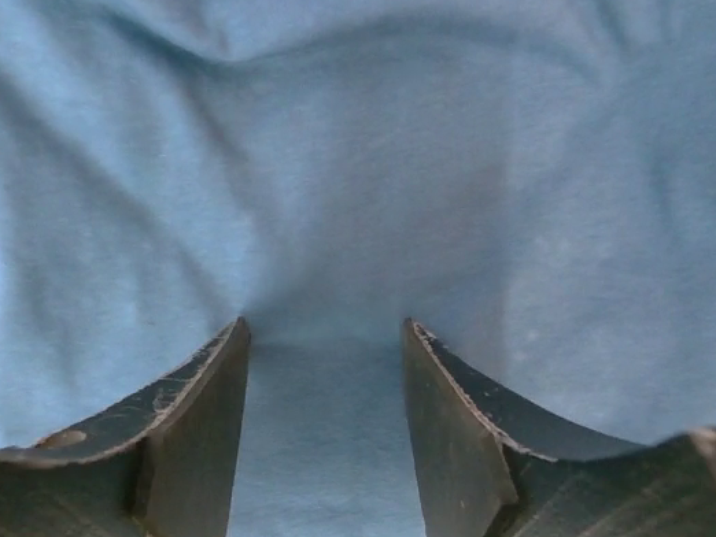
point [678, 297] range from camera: 17 centimeters
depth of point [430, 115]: 16 centimeters
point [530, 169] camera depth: 16 centimeters
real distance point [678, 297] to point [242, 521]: 16 centimeters
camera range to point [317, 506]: 18 centimeters
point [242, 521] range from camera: 17 centimeters
